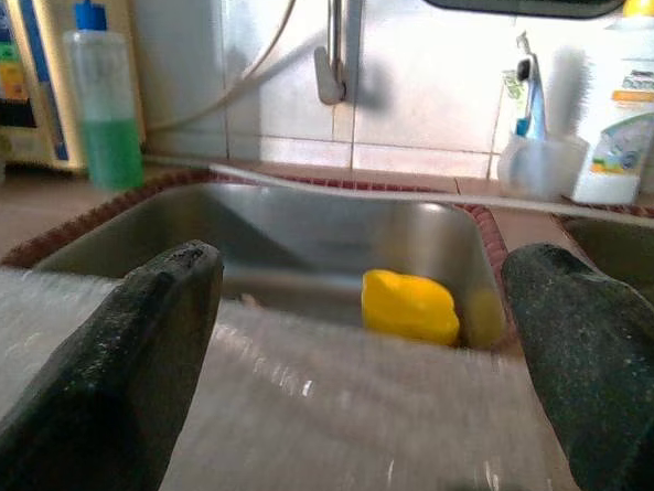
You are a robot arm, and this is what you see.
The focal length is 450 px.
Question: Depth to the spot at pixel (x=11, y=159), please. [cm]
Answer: about 52.5 cm

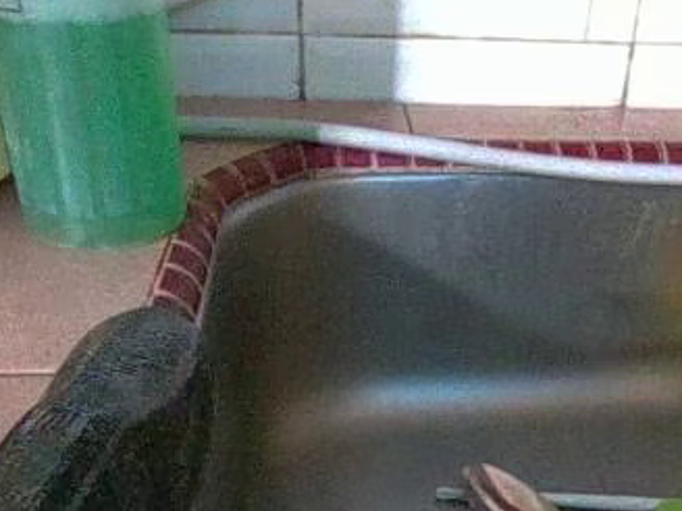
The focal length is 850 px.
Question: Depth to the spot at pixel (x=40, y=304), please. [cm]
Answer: about 27.9 cm

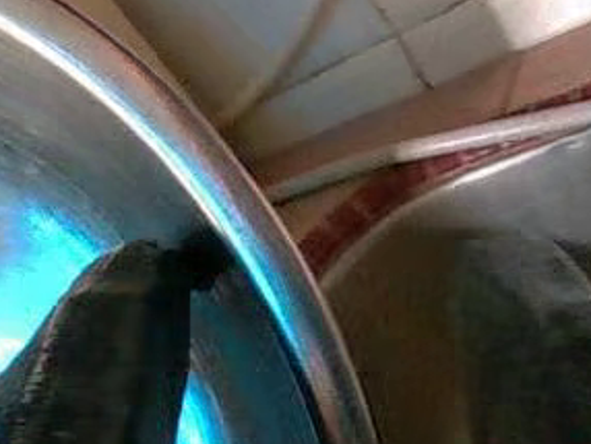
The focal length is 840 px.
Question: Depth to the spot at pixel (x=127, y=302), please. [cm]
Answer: about 7.7 cm

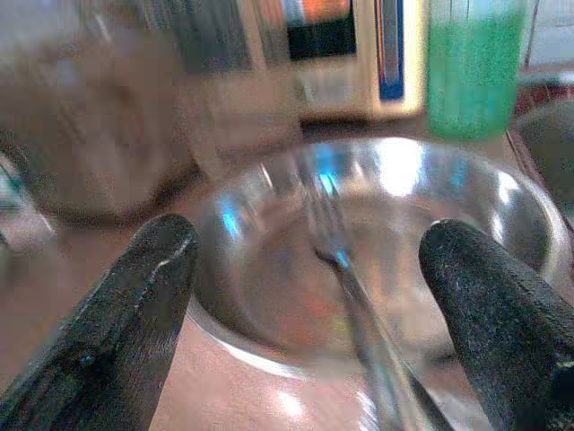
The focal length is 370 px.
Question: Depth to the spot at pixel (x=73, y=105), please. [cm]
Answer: about 20.5 cm

